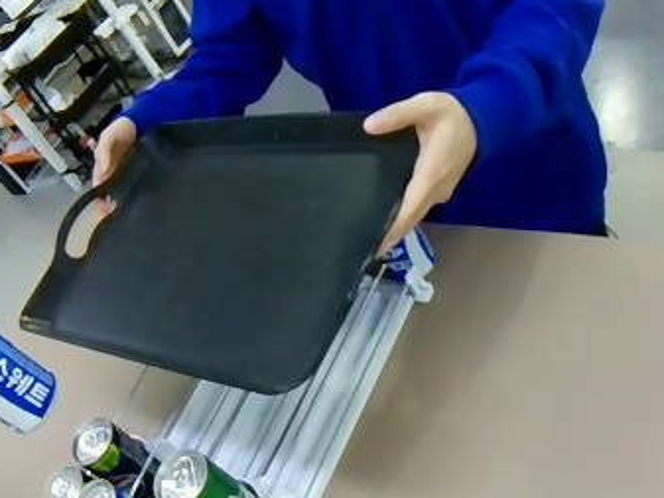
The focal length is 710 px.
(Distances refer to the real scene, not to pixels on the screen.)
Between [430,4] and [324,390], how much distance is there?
414mm

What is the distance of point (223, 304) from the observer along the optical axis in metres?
0.601

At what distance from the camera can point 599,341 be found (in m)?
0.606

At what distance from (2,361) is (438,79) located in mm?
537

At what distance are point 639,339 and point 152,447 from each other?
525 mm

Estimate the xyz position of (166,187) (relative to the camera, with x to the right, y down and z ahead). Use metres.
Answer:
(-0.182, -0.068, 0.768)

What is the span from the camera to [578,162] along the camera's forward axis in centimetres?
83.5

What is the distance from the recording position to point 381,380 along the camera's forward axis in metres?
0.687

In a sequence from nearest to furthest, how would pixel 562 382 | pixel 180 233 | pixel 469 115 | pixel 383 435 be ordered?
1. pixel 469 115
2. pixel 562 382
3. pixel 383 435
4. pixel 180 233

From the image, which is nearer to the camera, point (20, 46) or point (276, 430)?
point (276, 430)

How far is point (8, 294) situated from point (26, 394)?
8.627 feet

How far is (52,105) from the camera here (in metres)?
2.913

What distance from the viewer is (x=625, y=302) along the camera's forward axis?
24.46 inches

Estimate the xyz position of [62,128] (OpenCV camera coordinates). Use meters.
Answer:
(-1.144, -0.515, 2.851)

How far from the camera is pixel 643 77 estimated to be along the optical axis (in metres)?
2.153

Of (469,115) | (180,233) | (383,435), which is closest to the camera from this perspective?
(469,115)

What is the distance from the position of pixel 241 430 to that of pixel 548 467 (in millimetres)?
322

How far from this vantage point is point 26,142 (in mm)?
3168

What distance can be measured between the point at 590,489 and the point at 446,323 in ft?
0.755

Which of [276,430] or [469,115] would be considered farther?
[276,430]

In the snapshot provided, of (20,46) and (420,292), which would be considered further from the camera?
(20,46)

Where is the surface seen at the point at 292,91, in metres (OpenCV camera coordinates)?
(-0.173, -0.656, 2.931)

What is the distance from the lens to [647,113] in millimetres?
2036
